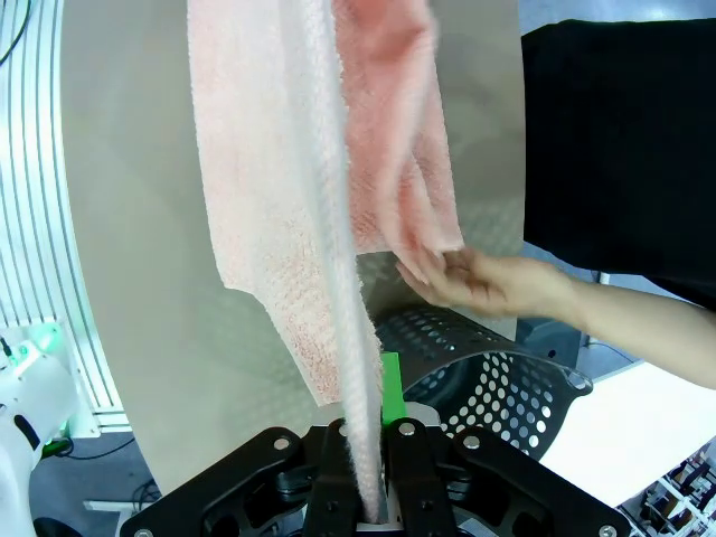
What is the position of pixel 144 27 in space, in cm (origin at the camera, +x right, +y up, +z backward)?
(-24.8, 28.6, -35.7)

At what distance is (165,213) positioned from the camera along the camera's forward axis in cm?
43.0

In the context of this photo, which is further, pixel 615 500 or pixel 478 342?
pixel 615 500

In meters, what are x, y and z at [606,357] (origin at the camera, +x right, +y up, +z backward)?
(1.273, -0.419, -1.793)

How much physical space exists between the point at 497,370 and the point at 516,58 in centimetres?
43.9

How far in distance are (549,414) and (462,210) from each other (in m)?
0.283

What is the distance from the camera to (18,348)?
0.516 metres

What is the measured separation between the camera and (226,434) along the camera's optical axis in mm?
535

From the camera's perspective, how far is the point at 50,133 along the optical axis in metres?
0.472

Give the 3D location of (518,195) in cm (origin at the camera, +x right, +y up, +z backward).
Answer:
(22.4, 11.4, -53.6)

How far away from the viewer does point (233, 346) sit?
0.498 m

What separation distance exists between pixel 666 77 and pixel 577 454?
803 millimetres

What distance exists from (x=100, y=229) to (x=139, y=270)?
0.232 feet

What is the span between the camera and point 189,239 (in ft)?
1.464

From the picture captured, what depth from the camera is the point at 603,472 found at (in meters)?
0.848

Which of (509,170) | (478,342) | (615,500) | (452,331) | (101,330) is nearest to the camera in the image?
(478,342)

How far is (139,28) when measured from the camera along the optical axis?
35.6 centimetres

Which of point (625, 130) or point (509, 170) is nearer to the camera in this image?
point (625, 130)

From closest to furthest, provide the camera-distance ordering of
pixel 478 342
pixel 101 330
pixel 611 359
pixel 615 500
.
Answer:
pixel 478 342 < pixel 101 330 < pixel 615 500 < pixel 611 359

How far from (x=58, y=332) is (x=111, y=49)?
47.0cm

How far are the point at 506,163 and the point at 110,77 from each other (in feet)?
1.699

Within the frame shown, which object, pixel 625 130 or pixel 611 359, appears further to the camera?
pixel 611 359

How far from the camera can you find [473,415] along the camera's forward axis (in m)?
0.554
